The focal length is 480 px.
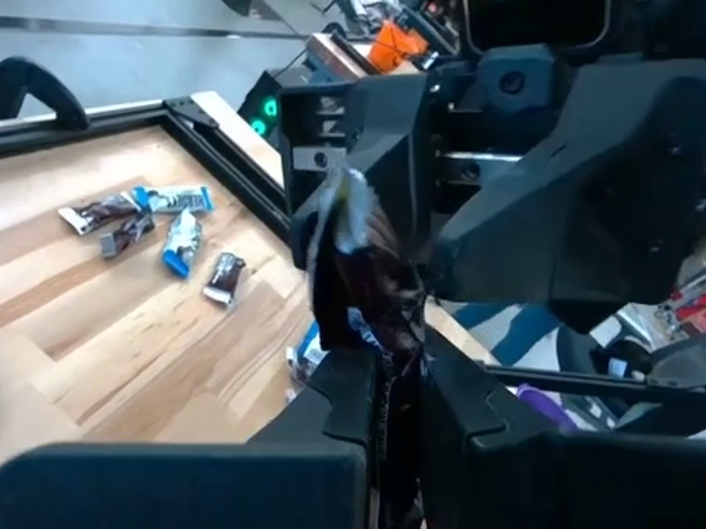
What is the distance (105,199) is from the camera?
1.559 feet

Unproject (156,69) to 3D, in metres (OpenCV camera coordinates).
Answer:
(-1.079, -1.070, 2.588)

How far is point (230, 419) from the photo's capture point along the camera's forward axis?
410 mm

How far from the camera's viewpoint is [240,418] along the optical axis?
1.375 ft

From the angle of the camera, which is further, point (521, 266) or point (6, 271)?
point (6, 271)

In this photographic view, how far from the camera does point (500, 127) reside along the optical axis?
0.506ft

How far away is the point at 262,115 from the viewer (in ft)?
7.096

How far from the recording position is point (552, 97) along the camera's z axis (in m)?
0.144

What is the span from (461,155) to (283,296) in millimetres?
431

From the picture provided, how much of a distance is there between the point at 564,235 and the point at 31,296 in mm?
397

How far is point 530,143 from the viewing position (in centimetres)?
15.2

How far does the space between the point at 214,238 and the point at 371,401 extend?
51.1 centimetres

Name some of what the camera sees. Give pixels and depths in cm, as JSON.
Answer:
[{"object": "dark brown wrapped candy", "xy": [364, 279], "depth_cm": 8.9}]

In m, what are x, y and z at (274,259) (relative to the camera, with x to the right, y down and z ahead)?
(-0.100, -0.006, 0.604)

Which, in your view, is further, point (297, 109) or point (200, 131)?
point (200, 131)

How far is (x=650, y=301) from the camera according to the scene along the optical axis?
0.126 meters

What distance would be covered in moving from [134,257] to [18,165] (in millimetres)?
135

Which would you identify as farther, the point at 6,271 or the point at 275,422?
the point at 6,271
